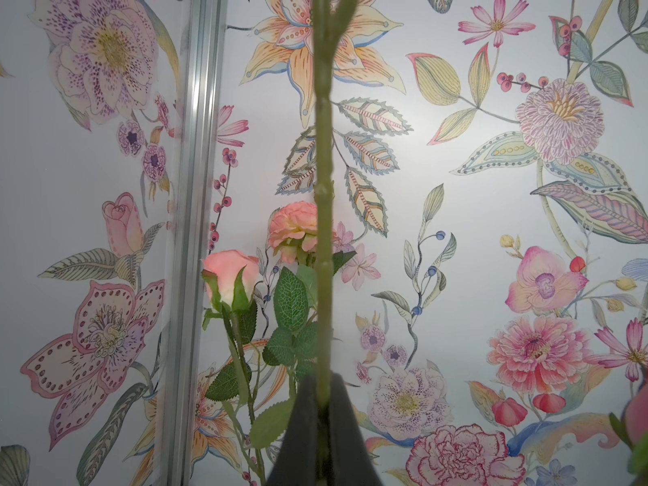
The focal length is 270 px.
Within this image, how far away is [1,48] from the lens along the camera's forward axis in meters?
0.190

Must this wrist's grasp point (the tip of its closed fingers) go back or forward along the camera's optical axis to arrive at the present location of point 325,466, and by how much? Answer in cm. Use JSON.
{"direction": "back", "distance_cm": 2.6}

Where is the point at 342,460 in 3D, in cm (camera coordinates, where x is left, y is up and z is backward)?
(-0.4, -4.5, -6.1)

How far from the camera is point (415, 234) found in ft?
1.246

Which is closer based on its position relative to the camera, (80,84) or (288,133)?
(80,84)

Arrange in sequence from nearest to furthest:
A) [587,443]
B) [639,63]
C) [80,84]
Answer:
[80,84] → [639,63] → [587,443]

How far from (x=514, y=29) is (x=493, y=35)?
24 millimetres

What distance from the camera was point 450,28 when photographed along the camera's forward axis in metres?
0.344

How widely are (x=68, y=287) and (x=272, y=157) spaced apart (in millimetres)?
268

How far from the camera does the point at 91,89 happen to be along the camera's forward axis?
0.252m

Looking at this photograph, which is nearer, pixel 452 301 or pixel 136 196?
pixel 136 196

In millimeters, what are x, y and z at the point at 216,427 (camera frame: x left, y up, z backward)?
(181, -290, -464)

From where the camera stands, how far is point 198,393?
462mm

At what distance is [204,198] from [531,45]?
474 millimetres

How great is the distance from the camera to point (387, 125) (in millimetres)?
369

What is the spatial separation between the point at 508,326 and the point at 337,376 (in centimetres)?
37.9

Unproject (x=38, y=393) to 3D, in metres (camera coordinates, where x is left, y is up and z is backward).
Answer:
(0.266, -0.131, -0.256)

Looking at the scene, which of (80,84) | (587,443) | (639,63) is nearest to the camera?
(80,84)

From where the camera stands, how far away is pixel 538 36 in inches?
13.05

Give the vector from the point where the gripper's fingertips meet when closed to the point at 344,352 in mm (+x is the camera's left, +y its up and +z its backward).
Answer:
(-31, -107, -319)

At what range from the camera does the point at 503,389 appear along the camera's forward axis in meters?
0.383

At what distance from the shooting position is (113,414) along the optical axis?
0.342 meters

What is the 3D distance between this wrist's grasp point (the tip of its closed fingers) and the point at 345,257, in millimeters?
293

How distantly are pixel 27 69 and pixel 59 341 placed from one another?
0.223 m

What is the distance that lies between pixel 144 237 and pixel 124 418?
0.745 feet

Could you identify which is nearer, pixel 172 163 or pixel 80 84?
pixel 80 84

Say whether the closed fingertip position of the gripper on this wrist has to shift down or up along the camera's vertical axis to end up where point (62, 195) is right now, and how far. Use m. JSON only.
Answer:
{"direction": "up", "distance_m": 0.089}
